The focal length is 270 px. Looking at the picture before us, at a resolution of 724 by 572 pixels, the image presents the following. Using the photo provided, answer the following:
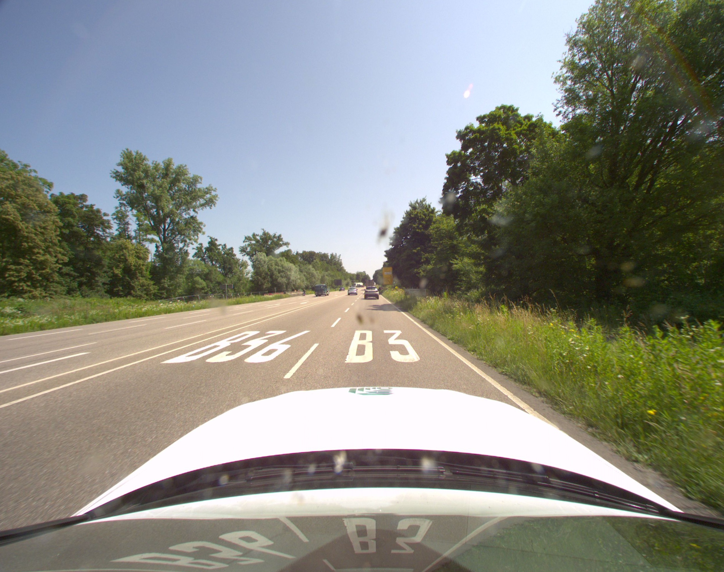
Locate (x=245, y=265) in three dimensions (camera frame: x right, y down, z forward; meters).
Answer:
(-29.54, -4.51, 65.81)

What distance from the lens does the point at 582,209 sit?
39.3 ft

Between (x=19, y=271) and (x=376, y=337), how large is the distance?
39717 mm

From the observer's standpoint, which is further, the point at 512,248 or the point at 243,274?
the point at 243,274

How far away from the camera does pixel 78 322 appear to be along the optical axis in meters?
18.6

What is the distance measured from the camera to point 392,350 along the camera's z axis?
646 centimetres

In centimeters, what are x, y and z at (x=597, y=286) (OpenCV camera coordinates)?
(1183, 10, 1395)

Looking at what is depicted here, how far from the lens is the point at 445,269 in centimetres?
3627

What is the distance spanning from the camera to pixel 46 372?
5412 mm

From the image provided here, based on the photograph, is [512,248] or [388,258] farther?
[388,258]

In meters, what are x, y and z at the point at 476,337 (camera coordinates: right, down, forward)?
(2.66, 1.28, 6.58)

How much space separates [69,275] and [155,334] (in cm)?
4272

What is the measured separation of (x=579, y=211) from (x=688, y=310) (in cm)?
498

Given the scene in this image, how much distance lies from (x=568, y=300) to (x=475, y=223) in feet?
33.0

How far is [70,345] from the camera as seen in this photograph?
9.11 m

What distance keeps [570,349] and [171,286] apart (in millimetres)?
80521

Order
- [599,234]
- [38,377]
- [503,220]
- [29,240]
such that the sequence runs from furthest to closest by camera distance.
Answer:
[29,240] → [503,220] → [599,234] → [38,377]

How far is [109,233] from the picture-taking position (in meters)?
36.5

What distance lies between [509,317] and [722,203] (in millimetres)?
13065

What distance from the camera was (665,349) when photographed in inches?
121

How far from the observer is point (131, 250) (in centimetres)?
5079

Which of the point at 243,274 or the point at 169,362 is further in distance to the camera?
the point at 243,274

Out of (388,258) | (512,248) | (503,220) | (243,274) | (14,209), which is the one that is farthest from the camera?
(243,274)
